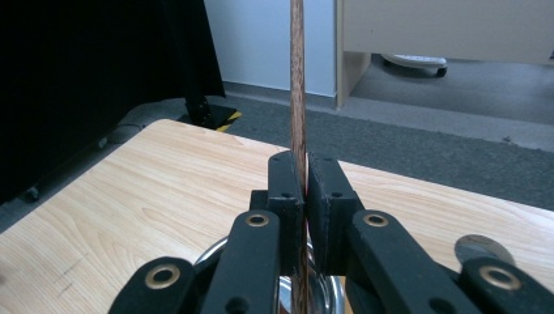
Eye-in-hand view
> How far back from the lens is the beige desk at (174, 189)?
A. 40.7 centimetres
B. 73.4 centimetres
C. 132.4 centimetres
A
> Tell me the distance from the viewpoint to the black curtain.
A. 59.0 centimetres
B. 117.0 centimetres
B
